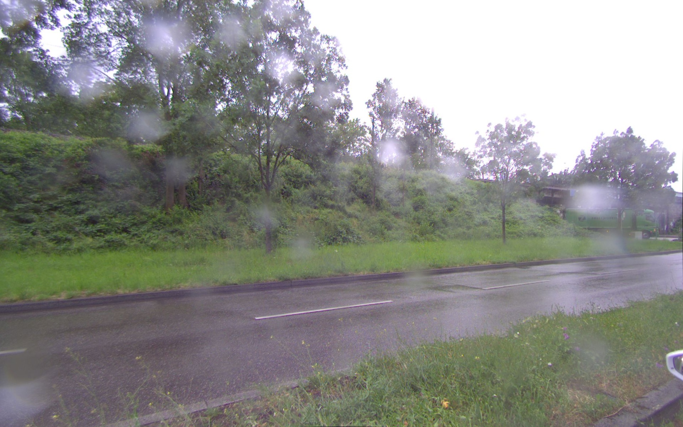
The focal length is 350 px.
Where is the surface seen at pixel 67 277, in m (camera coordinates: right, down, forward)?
(-6.33, 1.35, 8.02)

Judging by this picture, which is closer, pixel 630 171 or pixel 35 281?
pixel 35 281

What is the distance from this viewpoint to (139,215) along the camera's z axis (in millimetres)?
15424

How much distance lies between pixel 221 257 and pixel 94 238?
541 cm

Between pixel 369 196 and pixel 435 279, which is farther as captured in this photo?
pixel 369 196

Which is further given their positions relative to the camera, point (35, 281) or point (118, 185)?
point (118, 185)

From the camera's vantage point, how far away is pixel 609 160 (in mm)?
28003

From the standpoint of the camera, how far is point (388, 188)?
27.4m

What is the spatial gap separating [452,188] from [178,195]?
2400 cm

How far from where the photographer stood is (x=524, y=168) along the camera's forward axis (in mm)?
22667

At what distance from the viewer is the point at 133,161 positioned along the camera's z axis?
751 inches

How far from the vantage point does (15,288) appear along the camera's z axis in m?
7.24

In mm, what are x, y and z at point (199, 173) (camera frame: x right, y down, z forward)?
(-7789, -2191, 18863)

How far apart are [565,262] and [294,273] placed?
14.3 meters

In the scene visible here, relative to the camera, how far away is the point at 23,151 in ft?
56.9

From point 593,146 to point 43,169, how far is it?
37.0 m

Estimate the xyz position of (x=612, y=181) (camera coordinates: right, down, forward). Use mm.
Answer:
(22036, -2750, 28746)

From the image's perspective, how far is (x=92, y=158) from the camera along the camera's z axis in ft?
60.0

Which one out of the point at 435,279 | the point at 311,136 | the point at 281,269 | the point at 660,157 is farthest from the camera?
the point at 660,157

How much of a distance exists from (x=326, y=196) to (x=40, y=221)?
46.4 feet

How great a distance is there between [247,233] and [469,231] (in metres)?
14.4

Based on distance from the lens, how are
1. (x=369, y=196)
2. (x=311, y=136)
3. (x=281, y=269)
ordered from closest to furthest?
(x=281, y=269)
(x=311, y=136)
(x=369, y=196)

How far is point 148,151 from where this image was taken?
19723 mm
